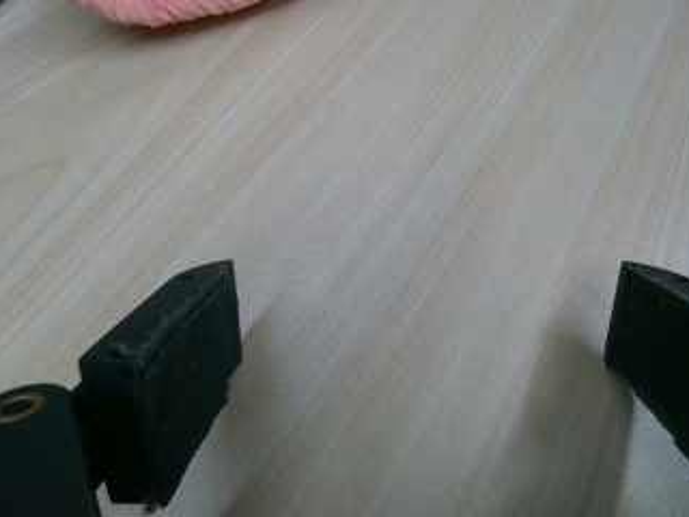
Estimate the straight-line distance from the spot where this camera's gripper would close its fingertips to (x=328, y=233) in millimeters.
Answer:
28

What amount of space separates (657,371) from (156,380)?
0.258 feet

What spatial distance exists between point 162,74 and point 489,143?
10.3 centimetres

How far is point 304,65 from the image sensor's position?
0.149 meters

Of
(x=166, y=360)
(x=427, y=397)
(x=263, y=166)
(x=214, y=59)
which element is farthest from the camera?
(x=214, y=59)

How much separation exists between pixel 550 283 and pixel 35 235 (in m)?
0.130

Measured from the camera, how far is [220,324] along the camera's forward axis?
0.269 feet

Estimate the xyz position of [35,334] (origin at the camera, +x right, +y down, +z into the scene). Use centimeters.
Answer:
(-7.1, 1.8, 11.3)

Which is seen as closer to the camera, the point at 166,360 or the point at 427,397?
the point at 166,360

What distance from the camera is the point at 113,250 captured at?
12.2 cm

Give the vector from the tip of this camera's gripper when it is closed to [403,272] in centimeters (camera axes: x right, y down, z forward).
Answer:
(-0.5, -0.4, 0.2)

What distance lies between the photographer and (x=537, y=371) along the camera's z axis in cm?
10.1

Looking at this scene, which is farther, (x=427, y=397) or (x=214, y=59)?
(x=214, y=59)

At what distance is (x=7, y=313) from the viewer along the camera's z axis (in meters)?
0.116

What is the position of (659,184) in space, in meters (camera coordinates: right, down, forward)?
(0.087, -0.020, 0.121)

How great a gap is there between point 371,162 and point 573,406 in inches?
3.12

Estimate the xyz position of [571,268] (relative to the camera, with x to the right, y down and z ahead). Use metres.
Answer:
(0.056, 0.002, 0.111)

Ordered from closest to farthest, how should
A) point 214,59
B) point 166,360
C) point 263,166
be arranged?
point 166,360 → point 263,166 → point 214,59

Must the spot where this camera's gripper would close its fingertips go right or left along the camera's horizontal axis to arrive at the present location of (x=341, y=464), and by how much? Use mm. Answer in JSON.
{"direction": "left", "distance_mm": 20}

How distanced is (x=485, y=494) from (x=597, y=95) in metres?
0.118

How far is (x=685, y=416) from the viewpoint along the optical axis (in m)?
0.069

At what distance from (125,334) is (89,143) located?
0.096 m

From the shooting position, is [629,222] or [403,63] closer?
[629,222]

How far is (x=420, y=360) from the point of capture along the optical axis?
0.104 metres

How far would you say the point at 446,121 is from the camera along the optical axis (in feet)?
0.443

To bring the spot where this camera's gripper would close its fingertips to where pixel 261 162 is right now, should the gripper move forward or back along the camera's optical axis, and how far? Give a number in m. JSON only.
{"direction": "forward", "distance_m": 0.020}

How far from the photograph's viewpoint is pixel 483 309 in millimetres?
108
